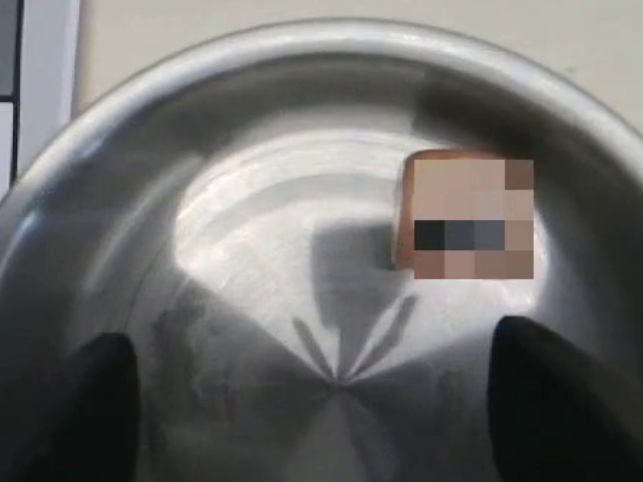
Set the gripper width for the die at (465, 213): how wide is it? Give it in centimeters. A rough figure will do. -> 3 centimeters.
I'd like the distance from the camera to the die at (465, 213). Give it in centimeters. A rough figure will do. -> 16 centimeters.
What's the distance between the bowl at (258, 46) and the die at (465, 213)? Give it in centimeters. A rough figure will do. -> 6 centimeters.
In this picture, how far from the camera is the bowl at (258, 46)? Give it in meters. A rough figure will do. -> 0.16 meters.
